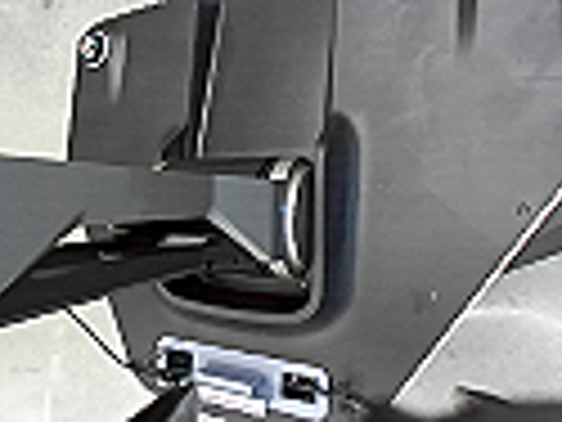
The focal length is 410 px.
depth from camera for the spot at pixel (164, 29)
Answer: Roughly 0.557 metres from the viewpoint.
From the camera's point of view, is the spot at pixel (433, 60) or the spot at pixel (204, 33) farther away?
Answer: The spot at pixel (204, 33), it's more distant.
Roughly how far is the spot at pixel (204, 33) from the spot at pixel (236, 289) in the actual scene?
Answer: They're about 0.346 metres apart.
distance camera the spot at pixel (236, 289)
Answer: 0.504 metres from the camera.
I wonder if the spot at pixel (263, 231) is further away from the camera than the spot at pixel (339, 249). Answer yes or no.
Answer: No
